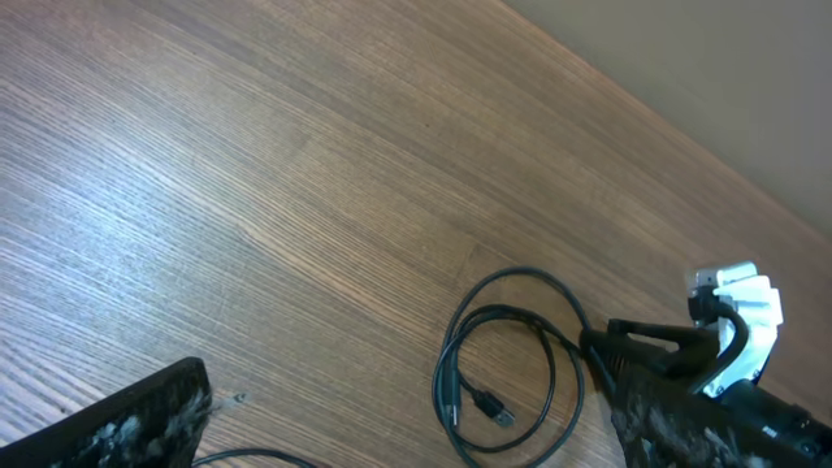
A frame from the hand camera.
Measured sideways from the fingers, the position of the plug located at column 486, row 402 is 53mm right.
